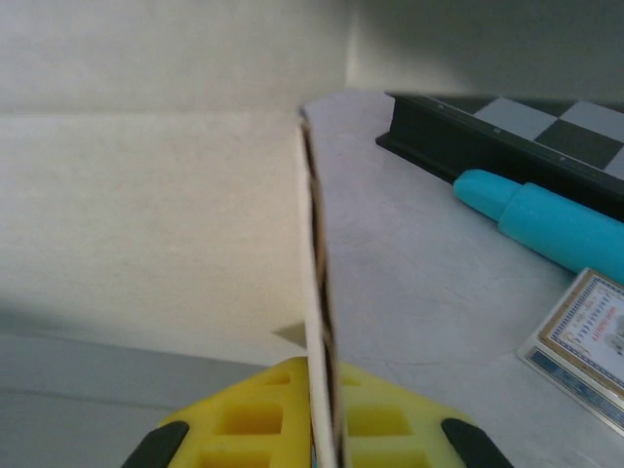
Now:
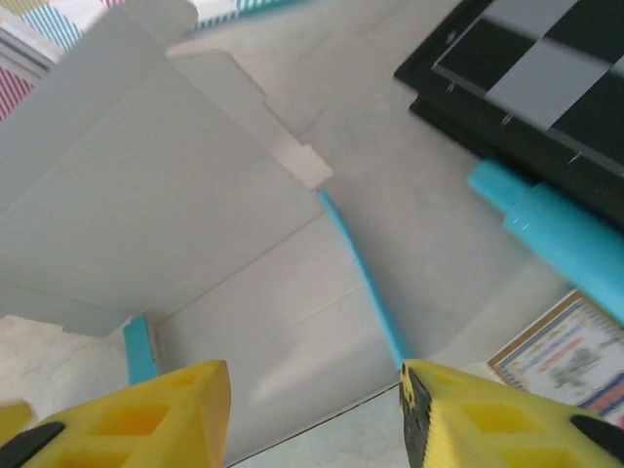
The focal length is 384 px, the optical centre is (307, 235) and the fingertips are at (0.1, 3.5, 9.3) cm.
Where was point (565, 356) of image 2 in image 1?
[610, 324]
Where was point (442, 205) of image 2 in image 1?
[424, 211]
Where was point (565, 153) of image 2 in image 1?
[554, 154]
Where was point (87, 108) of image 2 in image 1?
out of view
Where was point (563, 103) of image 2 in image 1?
[536, 130]
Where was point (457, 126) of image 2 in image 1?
[448, 135]
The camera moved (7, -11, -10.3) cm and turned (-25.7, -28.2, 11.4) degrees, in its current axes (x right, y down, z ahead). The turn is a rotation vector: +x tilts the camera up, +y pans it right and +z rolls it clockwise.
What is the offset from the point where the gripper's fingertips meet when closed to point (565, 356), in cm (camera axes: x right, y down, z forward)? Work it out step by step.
Same point in image 1: (610, 324)
Lens distortion: small
Corrected for the turn = (610, 324) rotated by (25.7, 28.2, -11.4) degrees = (1234, -18)
Disparity in x = 1234 − 565 = 669 px
Pixels from centre = 1234 − 307 = 927 px
Depth = (focal length × move right − pixels from centre × move ahead) / disparity = (384 × 7 − 927 × (-10.3)) / 669 = (2688 − (-9548.1)) / 669 = 12236.1 / 669 = 18.3 cm
Right of the camera ≈ 12.5 cm
Down from the camera ≈ 5.8 cm
From the fingertips = (right, down, depth) − fingertips = (12.5, 5.8, 18.3) − (0.1, 3.5, 9.3) = (12.4, 2.3, 9.0) cm
Would closing now pinch that exact spot? no
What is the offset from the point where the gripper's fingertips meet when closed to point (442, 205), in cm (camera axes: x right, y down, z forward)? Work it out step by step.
Same point in image 1: (424, 211)
Lens distortion: small
Corrected for the turn = (424, 211) rotated by (25.7, 28.2, -11.4) degrees = (718, -103)
Disparity in y = -103 − 205 = -308 px
Pixels from centre = -103 − 235 = -338 px
Depth = (focal length × move down − pixels from centre × move ahead) / disparity = (384 × (-11) − (-338) × (-10.3)) / (-308) = (-4224 − 3481.4) / (-308) = -7705.4 / (-308) = 25.0 cm
Right of the camera = (x − centre x) × depth / focal length = (442 − 307) × 25.0 / 384 = 8.8 cm
Down from the camera = (y − centre y) × depth / focal length = (205 − 235) × 25.0 / 384 = -2.0 cm
From the fingertips = (right, down, depth) − fingertips = (8.8, -2.0, 25.0) − (0.1, 3.5, 9.3) = (8.7, -5.5, 15.7) cm
Would closing now pinch that exact spot? no
